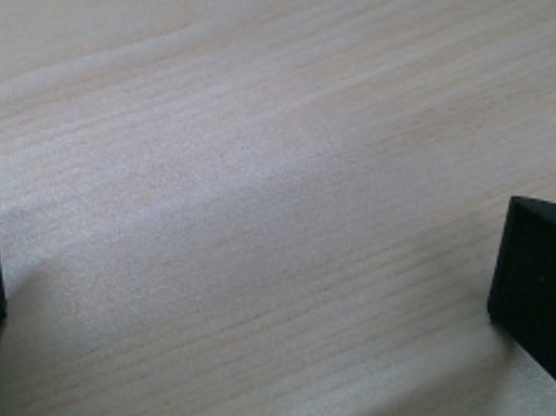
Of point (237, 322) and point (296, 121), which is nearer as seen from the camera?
point (237, 322)

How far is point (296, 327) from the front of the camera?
4.32 inches

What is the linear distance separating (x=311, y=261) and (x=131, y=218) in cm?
4.2

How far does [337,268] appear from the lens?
117 millimetres

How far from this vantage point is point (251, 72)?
5.48 inches

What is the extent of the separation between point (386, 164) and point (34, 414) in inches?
3.80

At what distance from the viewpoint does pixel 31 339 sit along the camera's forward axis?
0.327ft

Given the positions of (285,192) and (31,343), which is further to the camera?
(285,192)

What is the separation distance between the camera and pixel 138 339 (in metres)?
0.10

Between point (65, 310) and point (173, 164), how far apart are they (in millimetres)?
42

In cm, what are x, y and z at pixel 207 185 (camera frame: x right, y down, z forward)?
(-1.7, -0.5, 12.1)

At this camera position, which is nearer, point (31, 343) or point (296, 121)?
point (31, 343)

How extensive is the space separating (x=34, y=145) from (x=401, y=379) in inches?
3.87

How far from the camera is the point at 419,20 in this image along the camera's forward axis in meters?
0.16

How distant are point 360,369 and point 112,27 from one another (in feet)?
0.36

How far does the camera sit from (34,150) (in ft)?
0.39

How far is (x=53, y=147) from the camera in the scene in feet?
0.39

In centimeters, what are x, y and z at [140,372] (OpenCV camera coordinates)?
(-2.8, 3.3, 10.1)

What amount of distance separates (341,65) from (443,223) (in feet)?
0.17

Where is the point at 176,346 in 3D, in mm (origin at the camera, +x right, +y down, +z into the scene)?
(-21, 28, 104)

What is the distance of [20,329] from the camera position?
0.10 metres
